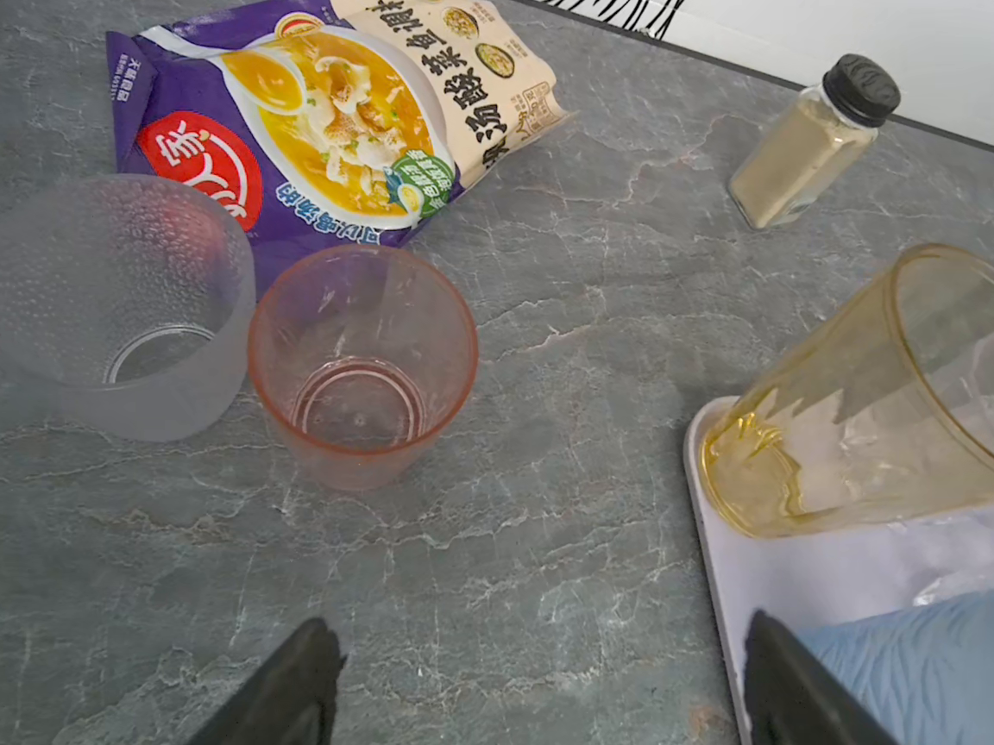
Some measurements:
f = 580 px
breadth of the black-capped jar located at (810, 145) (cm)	5
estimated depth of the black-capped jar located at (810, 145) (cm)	35
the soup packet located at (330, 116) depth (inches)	12
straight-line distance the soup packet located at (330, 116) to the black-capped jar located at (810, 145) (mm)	278
